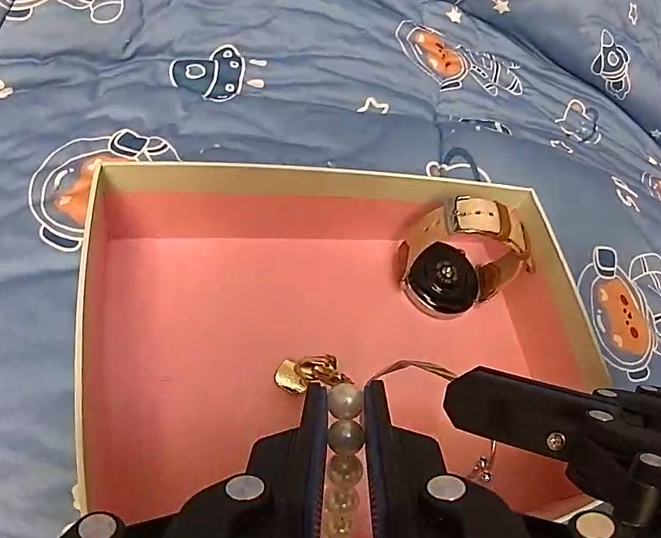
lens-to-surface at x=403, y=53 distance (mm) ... 322
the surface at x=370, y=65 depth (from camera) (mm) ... 309
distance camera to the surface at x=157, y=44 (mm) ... 262
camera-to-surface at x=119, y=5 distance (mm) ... 240
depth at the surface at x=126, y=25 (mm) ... 249
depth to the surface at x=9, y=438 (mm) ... 139
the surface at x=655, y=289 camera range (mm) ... 269
